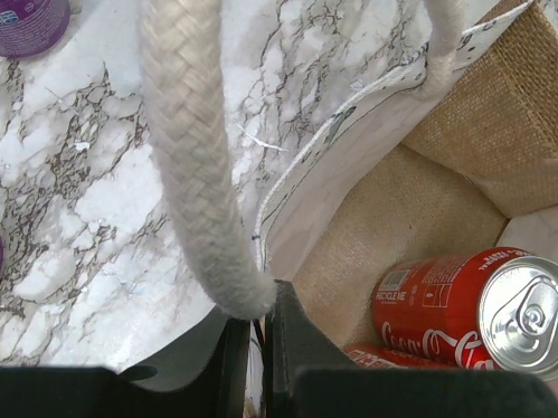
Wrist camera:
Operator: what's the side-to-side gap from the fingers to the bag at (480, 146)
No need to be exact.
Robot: Probably 12 cm to the right.
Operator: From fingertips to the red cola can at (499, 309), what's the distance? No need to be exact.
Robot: 11 cm away.
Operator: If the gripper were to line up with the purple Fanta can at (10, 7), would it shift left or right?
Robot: That's left.
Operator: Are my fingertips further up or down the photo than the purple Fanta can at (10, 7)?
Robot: In the photo, the fingertips appear further down.
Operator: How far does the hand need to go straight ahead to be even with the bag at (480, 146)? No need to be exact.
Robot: That'd be 11 cm.
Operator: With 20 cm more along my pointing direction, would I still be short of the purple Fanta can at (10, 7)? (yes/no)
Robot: no
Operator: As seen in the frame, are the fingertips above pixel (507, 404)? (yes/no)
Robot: Yes.
